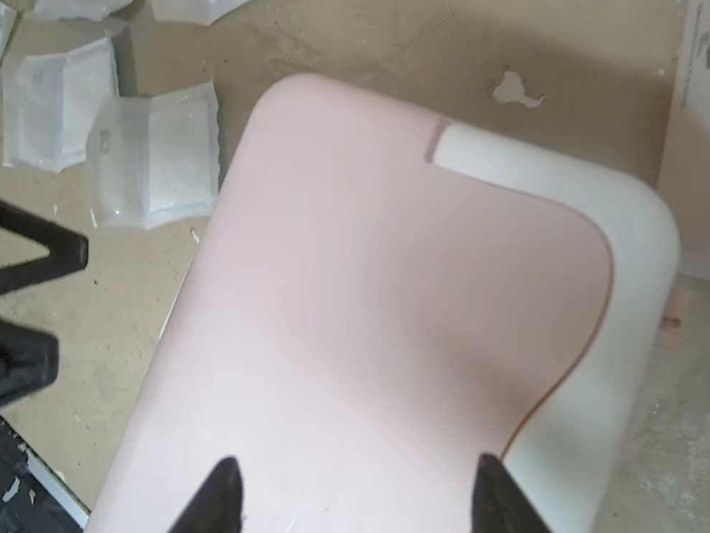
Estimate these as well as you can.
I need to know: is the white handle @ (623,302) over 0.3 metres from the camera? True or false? false
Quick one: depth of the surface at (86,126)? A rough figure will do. I'd estimate 0.39 metres.
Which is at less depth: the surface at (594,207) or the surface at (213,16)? Going with the surface at (594,207).
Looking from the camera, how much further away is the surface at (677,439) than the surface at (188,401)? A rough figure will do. Roughly 0.10 metres farther from the camera.
